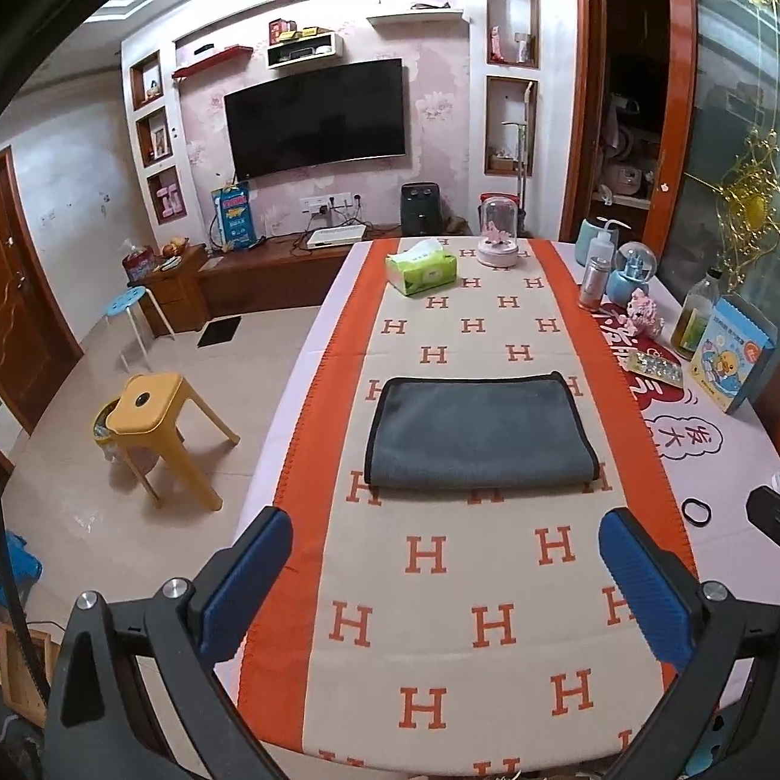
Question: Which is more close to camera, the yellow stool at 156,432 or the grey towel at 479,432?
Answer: the grey towel

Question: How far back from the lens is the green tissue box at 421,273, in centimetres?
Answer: 75.1 cm

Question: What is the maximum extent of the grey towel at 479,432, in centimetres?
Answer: 29.8 cm

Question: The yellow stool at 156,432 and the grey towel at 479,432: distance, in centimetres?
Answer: 106.4 cm

